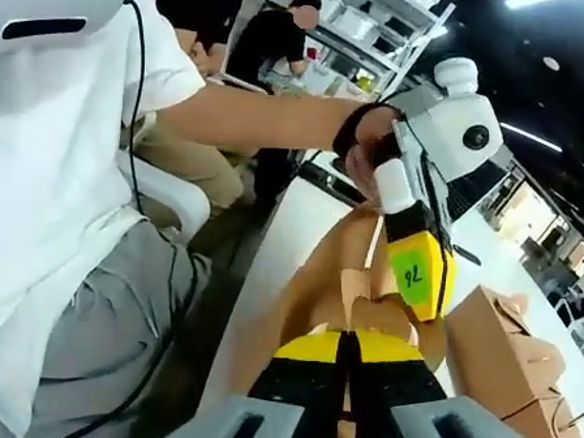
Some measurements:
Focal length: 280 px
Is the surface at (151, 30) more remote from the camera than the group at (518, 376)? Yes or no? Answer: Yes
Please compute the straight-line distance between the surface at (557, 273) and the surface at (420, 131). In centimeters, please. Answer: 581.9 centimeters
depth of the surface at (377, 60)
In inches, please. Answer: 73.1 inches
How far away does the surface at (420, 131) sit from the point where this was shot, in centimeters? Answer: 17.3 centimeters
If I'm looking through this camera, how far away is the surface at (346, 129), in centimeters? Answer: 25.2 centimeters
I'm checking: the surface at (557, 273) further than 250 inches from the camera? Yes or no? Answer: No
